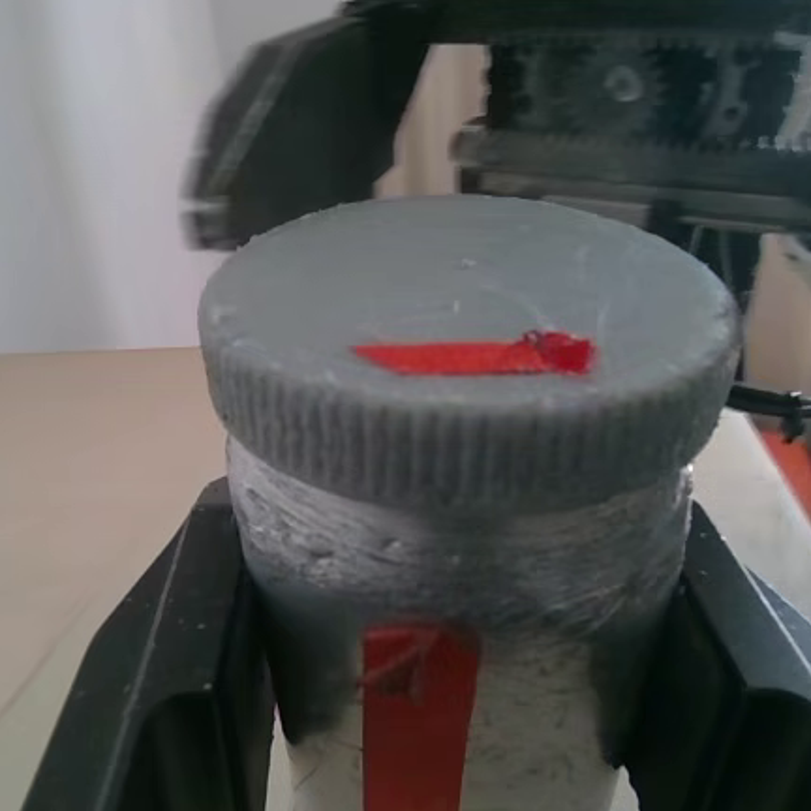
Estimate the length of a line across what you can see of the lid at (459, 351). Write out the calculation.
Physical span ≈ 4.3 cm
Edges: (203, 351), (736, 351)
Apparent span = 736 - 203 = 533 px
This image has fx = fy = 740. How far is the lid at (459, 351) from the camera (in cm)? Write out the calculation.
Depth = focal length · physical span / apparent span = 740 · 4.3 / 533 = 6.0 cm
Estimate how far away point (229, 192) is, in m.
0.086
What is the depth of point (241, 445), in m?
0.065
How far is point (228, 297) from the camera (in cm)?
6.5
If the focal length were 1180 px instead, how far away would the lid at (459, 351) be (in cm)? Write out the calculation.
Depth = focal length · physical span / apparent span = 1180 · 4.3 / 533 = 9.5 cm
